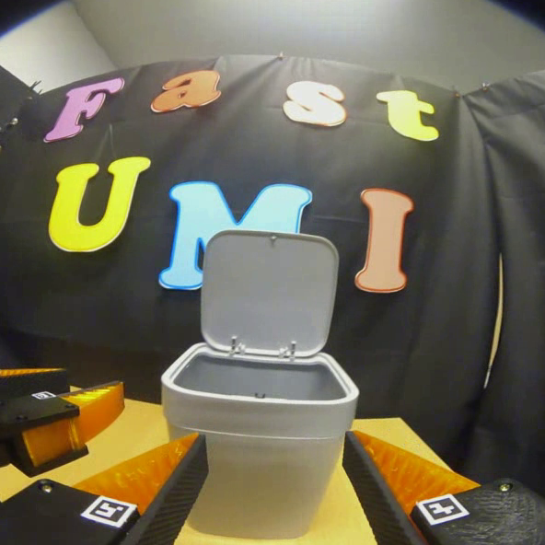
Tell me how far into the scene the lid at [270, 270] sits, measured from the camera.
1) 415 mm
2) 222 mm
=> 1
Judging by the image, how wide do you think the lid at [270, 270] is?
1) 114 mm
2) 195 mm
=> 2
